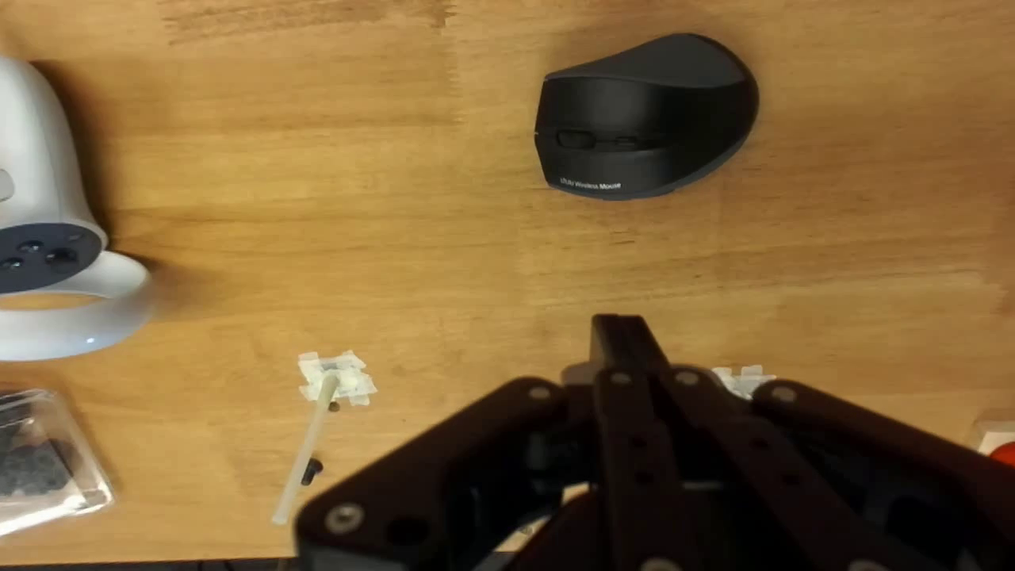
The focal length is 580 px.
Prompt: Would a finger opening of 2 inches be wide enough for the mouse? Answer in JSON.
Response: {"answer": false}

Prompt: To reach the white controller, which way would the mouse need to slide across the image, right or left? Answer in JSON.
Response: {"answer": "left"}

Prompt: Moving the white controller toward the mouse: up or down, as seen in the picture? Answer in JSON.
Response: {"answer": "up"}

